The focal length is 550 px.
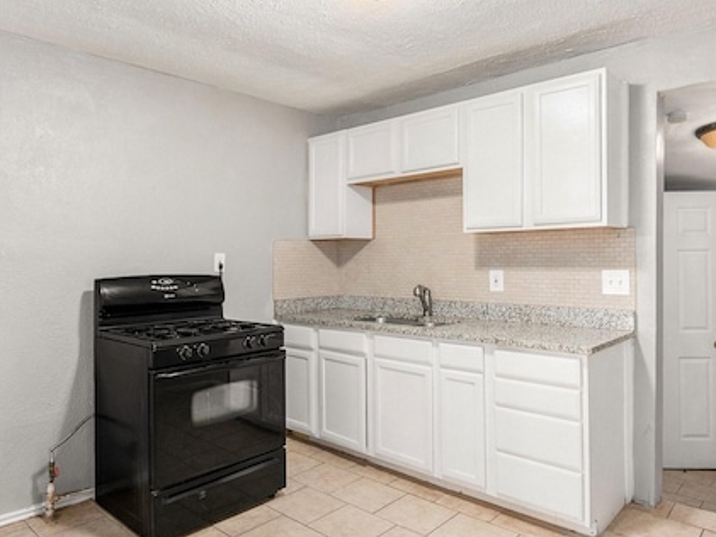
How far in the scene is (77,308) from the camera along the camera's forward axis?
9.21ft

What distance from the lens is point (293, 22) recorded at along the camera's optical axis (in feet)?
8.20

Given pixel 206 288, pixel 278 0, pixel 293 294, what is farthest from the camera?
pixel 293 294

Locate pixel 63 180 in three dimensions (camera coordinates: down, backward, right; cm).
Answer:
(-45, -276, -151)

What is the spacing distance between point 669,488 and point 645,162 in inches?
97.3

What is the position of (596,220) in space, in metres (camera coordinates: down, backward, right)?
(-0.23, -2.64, 1.11)

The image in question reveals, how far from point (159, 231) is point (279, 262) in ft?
3.09

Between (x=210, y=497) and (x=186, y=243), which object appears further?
(x=186, y=243)

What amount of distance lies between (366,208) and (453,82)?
106 centimetres

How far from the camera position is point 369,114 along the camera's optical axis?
4.07 m

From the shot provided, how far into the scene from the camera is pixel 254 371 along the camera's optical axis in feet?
9.08

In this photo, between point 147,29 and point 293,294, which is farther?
point 293,294

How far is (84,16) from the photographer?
2.39 m

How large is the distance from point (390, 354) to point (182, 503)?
130 cm

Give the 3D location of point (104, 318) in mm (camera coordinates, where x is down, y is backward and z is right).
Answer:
(256, -2774, -1296)

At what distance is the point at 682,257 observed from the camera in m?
4.42

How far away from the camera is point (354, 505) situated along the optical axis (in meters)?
2.81

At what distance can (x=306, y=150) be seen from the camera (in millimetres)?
4050

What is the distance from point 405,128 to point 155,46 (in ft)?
4.95

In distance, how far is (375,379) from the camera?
3204 millimetres

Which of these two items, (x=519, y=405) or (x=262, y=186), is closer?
(x=519, y=405)

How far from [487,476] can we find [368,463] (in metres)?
0.85

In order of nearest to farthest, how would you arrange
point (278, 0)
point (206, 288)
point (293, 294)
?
point (278, 0) → point (206, 288) → point (293, 294)
